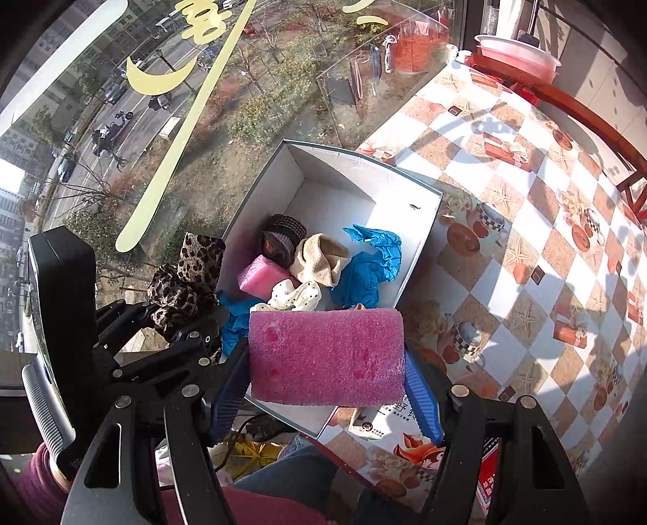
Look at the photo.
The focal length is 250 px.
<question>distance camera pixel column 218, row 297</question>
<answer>approximately 298 mm</answer>
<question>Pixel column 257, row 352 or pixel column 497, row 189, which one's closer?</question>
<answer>pixel column 257, row 352</answer>
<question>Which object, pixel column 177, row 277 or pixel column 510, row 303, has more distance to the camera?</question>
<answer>pixel column 510, row 303</answer>
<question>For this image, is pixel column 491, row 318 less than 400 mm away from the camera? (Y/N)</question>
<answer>Y</answer>
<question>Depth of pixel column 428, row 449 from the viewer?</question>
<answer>approximately 214 mm</answer>
